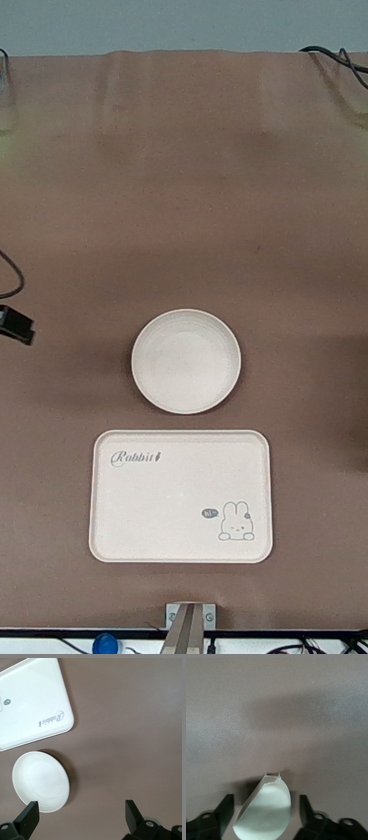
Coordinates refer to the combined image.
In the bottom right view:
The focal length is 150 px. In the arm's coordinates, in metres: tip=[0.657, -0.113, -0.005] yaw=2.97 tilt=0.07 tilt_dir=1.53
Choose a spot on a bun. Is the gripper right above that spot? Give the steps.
Bun: at (265, 810)
Where the gripper would land: (266, 806)
Offset right in the picture: about 0.001 m
Offset up in the picture: about 0.011 m, after correcting for the viewing angle (in raw pixels, the point is below the landing spot)
Picture right, in the arm's axes = (cos(yaw), sin(yaw)) = (cos(2.97), sin(2.97)) = (-0.985, 0.171)
Picture up, in the arm's axes = (-sin(yaw), cos(yaw)) = (-0.171, -0.985)
Move = offset right * picture right + offset up * picture up = 0.001 * (-0.985, 0.171) + 0.011 * (-0.171, -0.985) = (-0.003, -0.011) m
New position = tip + move = (0.657, -0.113) + (-0.003, -0.011) = (0.654, -0.124) m
Length of the move = sqrt((-0.003)^2 + (-0.011)^2) = 0.011 m
Lined up (within 0.02 m)? 0.011 < 0.02, so yes
